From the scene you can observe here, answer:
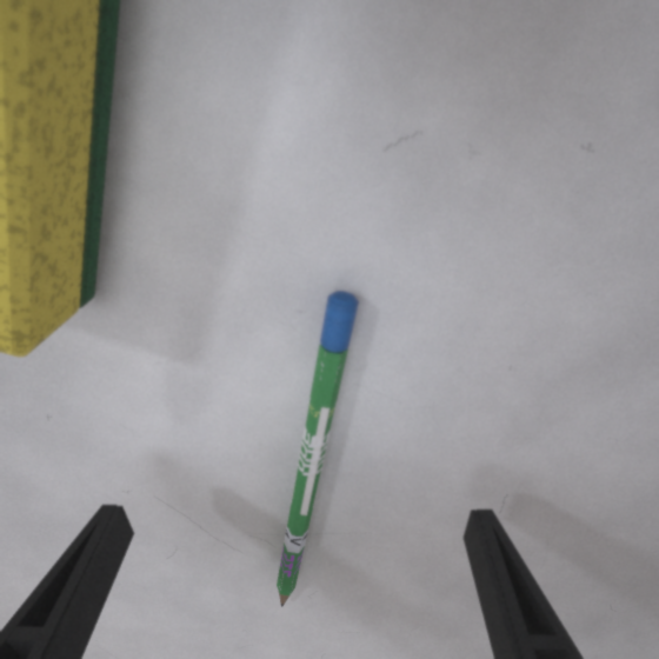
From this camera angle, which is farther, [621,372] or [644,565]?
[644,565]

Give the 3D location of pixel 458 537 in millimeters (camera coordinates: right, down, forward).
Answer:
(43, 70, 145)

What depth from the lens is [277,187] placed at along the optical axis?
0.289 ft

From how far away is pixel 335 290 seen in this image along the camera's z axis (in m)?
0.099

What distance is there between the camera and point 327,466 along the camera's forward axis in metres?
0.130

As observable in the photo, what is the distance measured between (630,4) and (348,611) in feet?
0.658

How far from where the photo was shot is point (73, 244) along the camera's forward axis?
3.32 inches

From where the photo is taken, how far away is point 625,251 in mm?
91

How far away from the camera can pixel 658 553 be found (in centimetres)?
14.3

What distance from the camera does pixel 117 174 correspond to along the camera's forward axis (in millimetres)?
89

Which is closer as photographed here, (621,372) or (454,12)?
(454,12)

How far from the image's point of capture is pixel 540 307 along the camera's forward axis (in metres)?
0.099

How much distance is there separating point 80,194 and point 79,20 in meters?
0.028

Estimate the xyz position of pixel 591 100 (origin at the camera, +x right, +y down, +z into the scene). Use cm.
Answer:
(4.7, -4.1, 7.7)

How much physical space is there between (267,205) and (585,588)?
17.4 cm

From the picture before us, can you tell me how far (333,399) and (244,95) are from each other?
7.0 centimetres

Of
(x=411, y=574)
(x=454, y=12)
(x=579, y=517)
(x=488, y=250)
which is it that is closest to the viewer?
(x=454, y=12)

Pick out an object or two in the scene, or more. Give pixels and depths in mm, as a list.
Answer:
- pencil (317, 432): 114 mm
